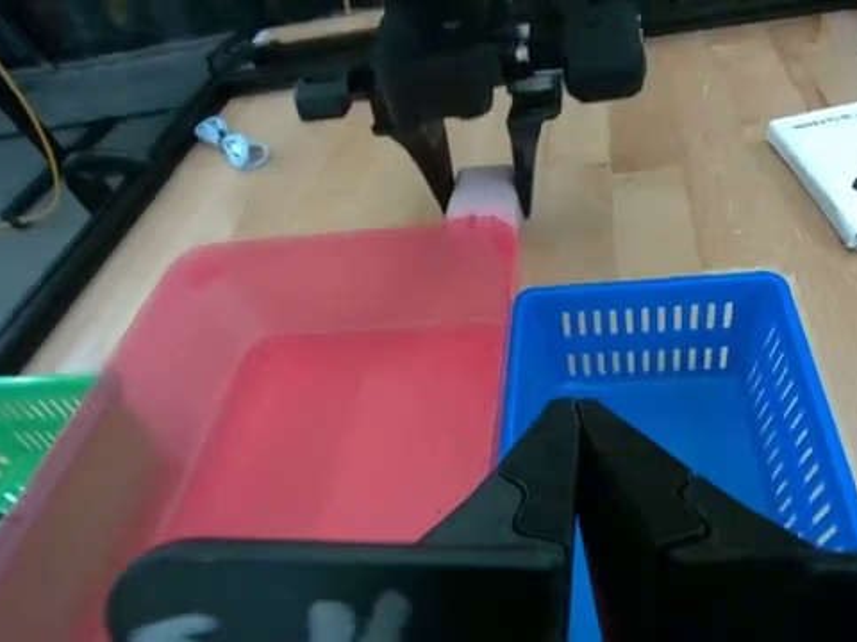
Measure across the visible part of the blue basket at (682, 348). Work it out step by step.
Actual size ≈ 12.3 cm
Opposite edges: (515, 324), (833, 421)
Size in the image = √((833 − 515)² + (421 − 324)²) = 332 px
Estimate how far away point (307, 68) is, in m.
0.589
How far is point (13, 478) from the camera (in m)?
0.307
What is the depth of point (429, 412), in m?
0.295
